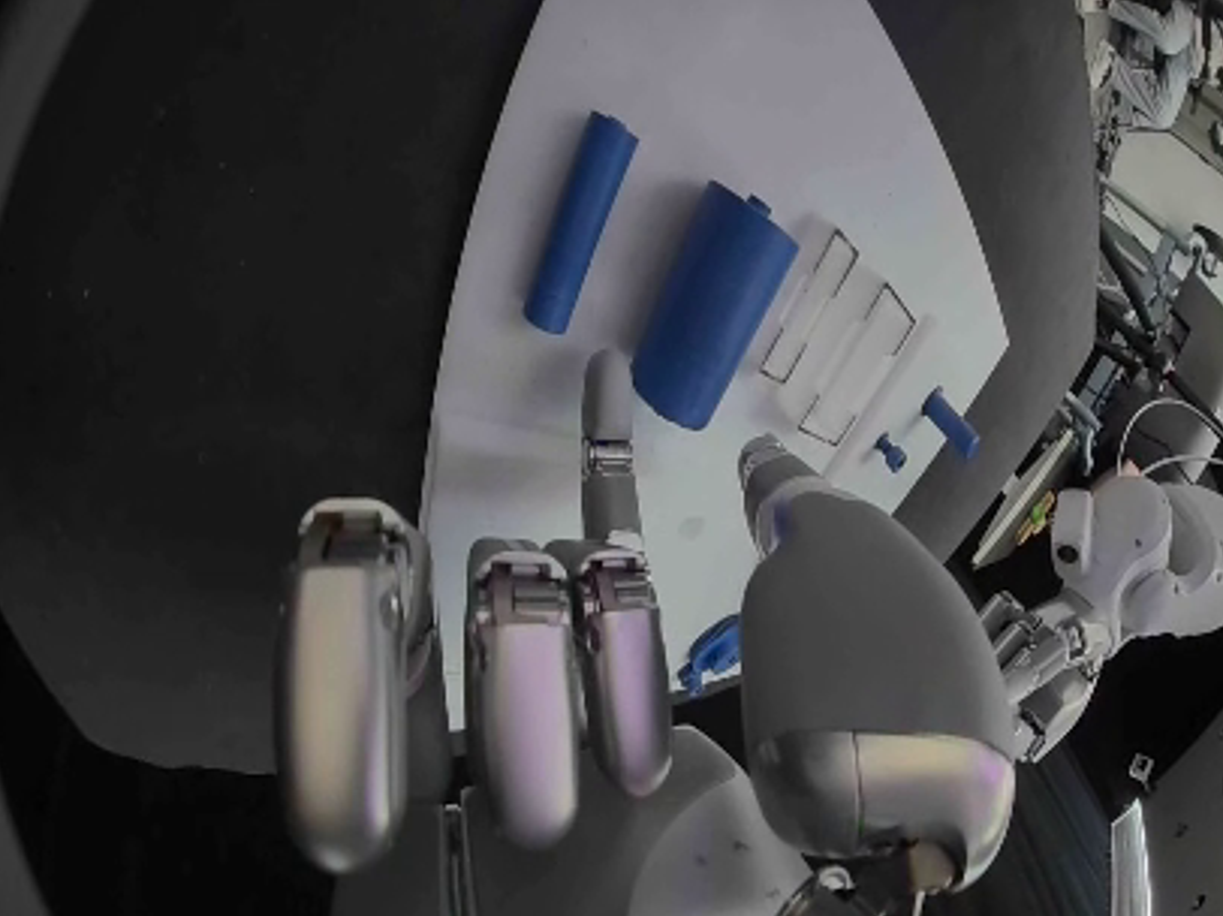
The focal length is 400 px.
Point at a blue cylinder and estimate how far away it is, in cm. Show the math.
Position in the image: (730, 266)
Opposite edges: (667, 286), (756, 331)
Span in pixels = sqrt((756 - 667)**2 + (331 - 286)**2) = 100 px
Real span ~ 2.9 cm
Distance from the camera = focal length * real span / span in pixels = 400 * 2.9 / 100 = 11.6 cm
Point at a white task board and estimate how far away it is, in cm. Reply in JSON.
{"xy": [784, 76], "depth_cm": 10.1}
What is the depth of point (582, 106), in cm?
8.9
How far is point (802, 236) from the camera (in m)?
0.142
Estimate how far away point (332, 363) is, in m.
0.100
